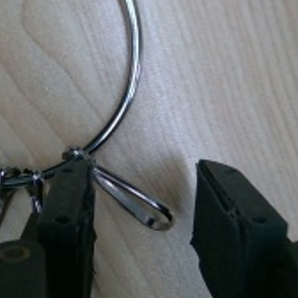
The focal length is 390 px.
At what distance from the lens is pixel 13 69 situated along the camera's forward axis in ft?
0.38

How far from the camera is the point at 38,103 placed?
0.381 feet

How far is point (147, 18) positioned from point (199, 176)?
0.179 ft

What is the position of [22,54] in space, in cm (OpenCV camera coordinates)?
(-3.8, -2.9, 11.5)

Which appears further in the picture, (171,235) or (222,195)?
(171,235)

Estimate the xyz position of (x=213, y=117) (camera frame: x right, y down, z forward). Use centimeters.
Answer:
(2.0, -1.0, 12.5)

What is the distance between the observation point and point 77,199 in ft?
0.25

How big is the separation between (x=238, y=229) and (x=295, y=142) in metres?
0.07

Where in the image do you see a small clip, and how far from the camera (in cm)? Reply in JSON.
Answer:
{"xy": [137, 201], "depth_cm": 12.2}

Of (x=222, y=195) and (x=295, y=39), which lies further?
(x=295, y=39)

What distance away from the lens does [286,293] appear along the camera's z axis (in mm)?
68

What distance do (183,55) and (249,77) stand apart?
0.02m

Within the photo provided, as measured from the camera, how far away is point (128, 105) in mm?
120

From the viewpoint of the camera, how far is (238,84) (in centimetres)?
12.6

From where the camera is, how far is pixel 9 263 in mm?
64

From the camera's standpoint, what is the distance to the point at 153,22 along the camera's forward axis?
0.395 ft

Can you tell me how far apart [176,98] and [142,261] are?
53 mm

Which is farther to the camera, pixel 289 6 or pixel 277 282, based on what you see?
pixel 289 6
